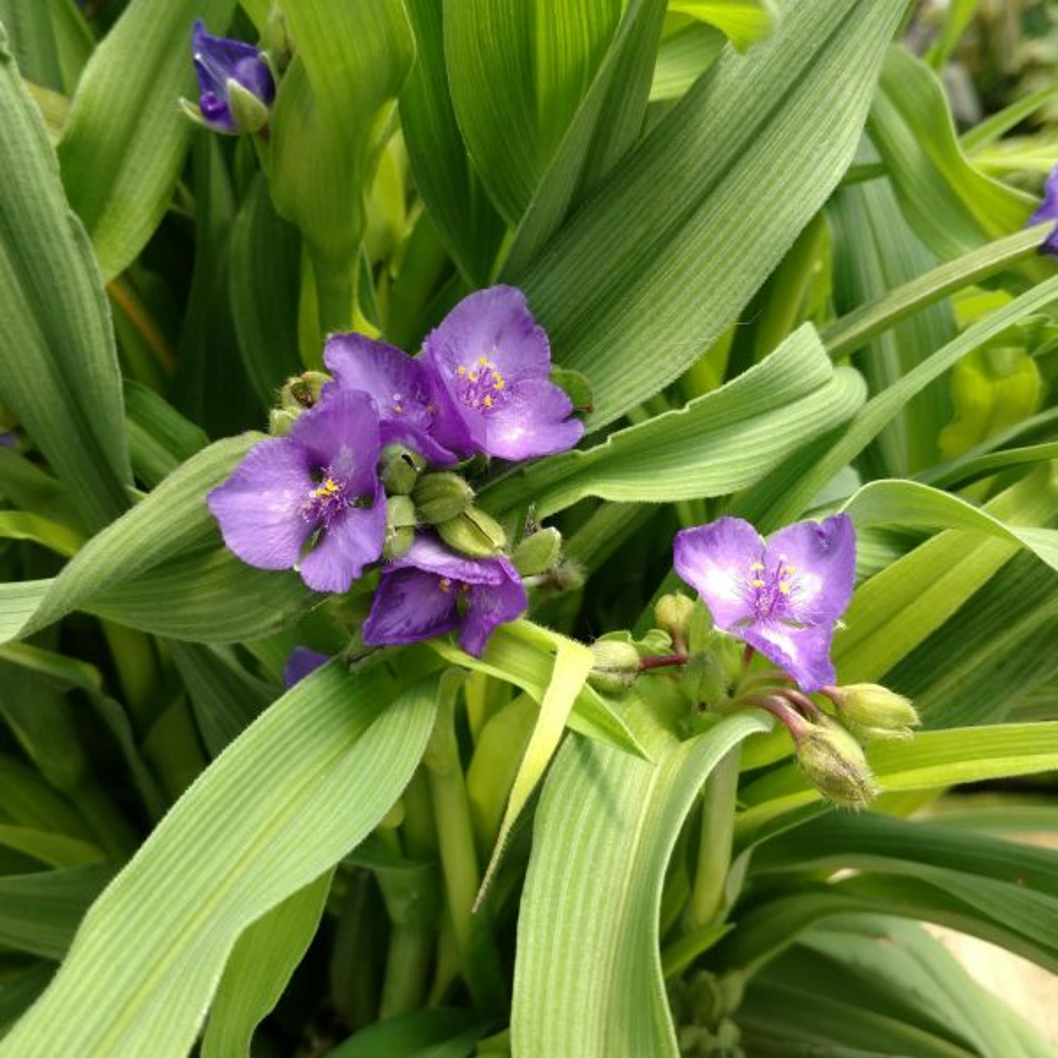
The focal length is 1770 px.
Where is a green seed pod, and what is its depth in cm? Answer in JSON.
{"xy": [836, 764], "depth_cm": 26.5}
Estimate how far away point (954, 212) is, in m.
0.38
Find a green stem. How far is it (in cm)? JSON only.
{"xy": [715, 841], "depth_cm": 31.5}
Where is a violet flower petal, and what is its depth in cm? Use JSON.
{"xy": [265, 505], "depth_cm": 26.8}
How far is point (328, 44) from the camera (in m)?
0.28
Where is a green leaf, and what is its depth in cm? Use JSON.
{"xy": [699, 439], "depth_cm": 30.0}
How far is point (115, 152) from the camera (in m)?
0.33
